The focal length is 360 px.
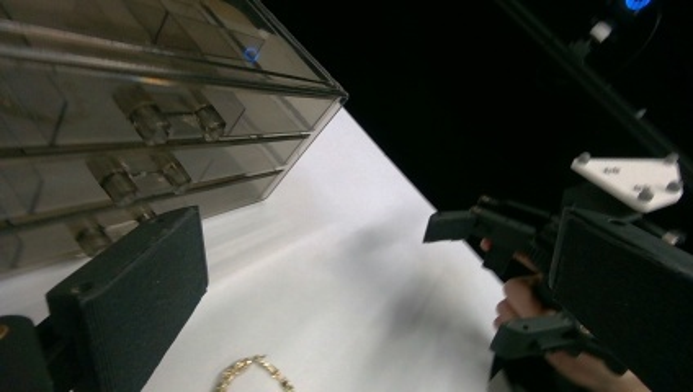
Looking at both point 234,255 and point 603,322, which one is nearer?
point 603,322

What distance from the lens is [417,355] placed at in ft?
0.90

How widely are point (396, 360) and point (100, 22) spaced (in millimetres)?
285

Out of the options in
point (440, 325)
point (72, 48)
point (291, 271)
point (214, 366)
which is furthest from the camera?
point (440, 325)

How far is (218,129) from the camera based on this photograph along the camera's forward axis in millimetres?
140

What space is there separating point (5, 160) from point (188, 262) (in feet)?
0.23

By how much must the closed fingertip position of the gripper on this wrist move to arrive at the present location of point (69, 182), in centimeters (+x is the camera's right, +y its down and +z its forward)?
(-10.6, -1.2, 0.9)

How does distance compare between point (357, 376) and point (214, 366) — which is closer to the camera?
point (214, 366)

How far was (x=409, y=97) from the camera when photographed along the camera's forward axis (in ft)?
3.68

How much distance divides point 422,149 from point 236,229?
959mm

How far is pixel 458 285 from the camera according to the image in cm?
40.1

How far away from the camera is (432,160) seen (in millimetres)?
1119

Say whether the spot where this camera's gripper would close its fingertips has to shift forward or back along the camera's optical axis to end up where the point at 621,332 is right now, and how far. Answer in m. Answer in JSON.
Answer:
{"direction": "back", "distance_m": 0.044}

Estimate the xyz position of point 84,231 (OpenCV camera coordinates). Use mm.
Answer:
(-111, 15, 149)

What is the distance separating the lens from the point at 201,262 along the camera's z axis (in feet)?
0.29

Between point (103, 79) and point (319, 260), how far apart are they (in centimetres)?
19.7

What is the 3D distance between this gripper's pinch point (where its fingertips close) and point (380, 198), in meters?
0.30

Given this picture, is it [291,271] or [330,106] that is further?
[291,271]

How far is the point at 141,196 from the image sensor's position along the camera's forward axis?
0.518 ft

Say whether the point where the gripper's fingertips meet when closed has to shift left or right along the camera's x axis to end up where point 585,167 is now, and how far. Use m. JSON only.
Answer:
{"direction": "right", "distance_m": 0.144}

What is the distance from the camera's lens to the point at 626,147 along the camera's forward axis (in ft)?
2.95

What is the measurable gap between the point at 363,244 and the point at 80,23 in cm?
25.2

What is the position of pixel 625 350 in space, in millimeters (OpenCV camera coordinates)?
(55, 30, 69)

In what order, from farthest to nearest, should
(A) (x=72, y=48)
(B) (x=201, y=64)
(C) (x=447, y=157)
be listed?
1. (C) (x=447, y=157)
2. (B) (x=201, y=64)
3. (A) (x=72, y=48)

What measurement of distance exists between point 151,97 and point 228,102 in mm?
34

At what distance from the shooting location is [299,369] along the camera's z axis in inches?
7.85

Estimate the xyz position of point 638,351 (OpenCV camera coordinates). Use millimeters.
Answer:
(55, 29, 66)
